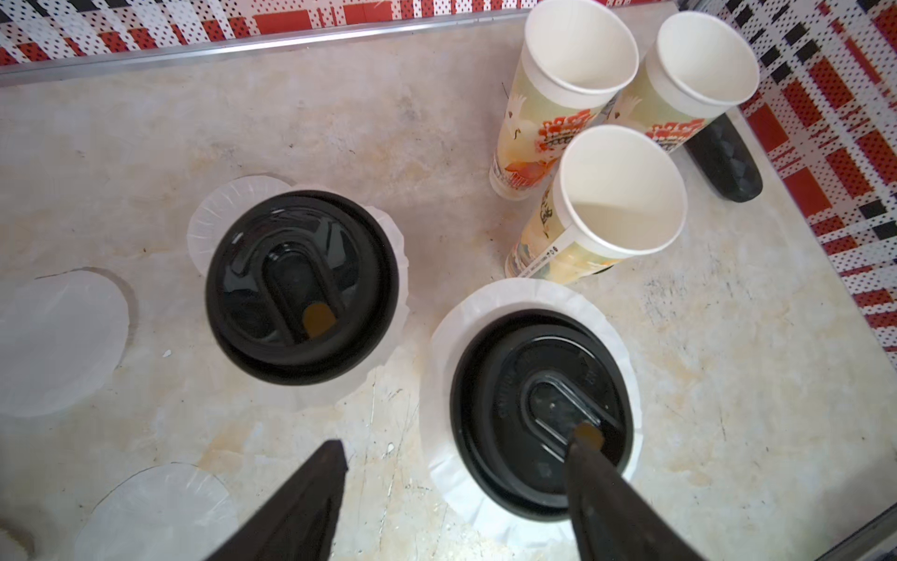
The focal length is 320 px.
To be level with the cup at <577, 63>, the gripper must still advance 0.255 metres.
To bring the fingertips to the black lid at <303, 269>, the gripper must move 0.069 metres left, 0.025 metres up and 0.068 metres forward.
The round paper at <166, 515> is at a depth of 0.260 metres.
The up/down move of the end effector in its own frame that lines it up with the round paper at <166, 515> is 0.193 metres down.
The in-plane displacement between the gripper axis and the cup at <577, 63> amounts to 0.106 metres right and 0.119 metres up.
The horizontal offset in the image from the tool tip to the round paper at <166, 515> is 0.237 metres left.
